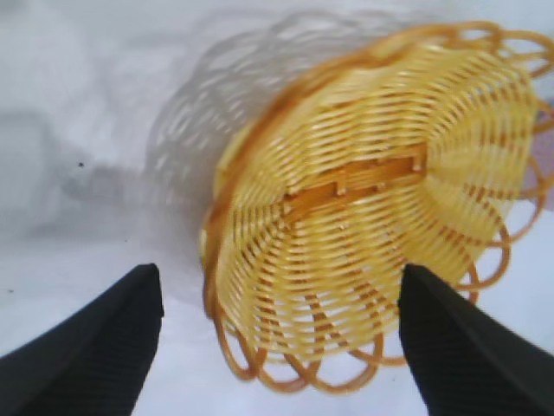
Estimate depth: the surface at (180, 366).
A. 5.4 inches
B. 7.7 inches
B
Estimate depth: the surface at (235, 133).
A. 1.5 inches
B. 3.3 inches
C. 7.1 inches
C
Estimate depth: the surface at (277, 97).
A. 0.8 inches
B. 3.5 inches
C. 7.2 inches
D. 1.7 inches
C
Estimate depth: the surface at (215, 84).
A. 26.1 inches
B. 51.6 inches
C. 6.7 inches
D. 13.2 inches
C
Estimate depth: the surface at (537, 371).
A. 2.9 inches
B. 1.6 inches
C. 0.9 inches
A
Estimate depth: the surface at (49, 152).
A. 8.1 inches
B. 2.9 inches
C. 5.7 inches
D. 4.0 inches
C
